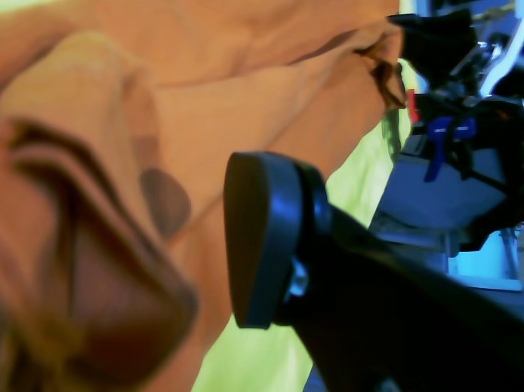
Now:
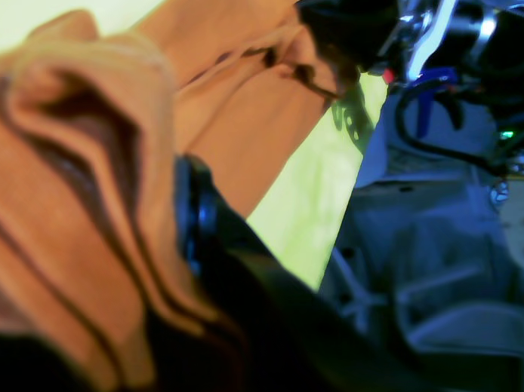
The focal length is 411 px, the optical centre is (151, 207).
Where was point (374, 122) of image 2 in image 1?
[401, 147]
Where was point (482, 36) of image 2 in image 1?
out of view
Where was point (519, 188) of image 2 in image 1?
out of view
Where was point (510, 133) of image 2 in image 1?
out of view
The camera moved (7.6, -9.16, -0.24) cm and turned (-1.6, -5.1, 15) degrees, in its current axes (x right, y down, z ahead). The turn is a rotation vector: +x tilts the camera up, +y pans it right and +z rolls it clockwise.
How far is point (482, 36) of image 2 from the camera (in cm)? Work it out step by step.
Same point in image 1: out of view, so can't triangulate
Depth ≈ 36.3 cm
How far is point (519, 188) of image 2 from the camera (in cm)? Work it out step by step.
Same point in image 1: out of view, so can't triangulate
Depth ≈ 39.3 cm
